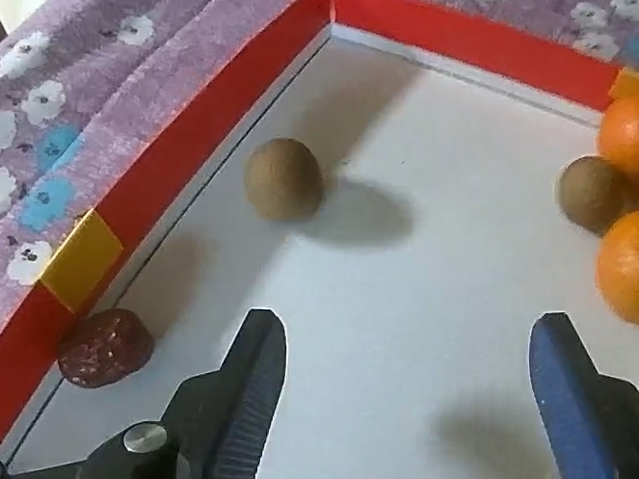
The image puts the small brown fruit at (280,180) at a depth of 164 millimetres.
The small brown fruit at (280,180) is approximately 23 millimetres in width.
